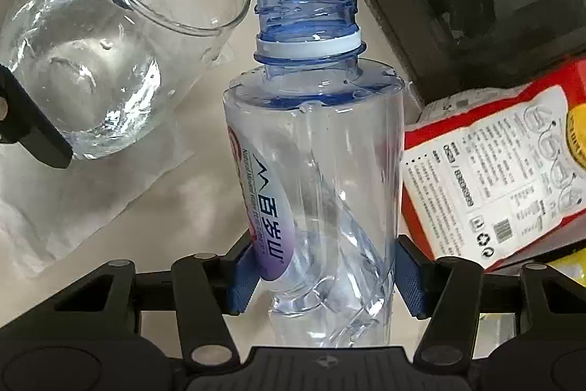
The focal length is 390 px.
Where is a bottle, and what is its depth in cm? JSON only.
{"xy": [314, 119], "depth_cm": 9.0}
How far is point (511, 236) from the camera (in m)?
0.448
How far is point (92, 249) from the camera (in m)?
0.168
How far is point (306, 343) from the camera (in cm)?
12.6
